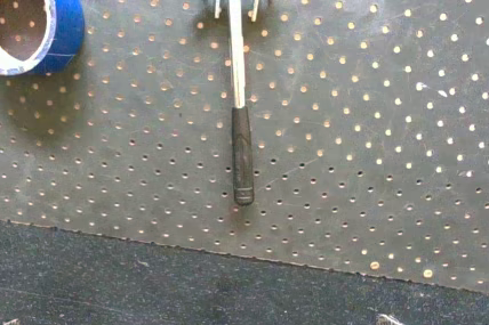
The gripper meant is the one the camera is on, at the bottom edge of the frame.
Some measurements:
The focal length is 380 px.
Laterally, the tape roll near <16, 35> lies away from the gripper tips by 6.4 inches to the left.
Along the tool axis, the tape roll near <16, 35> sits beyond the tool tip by 10.8 inches.
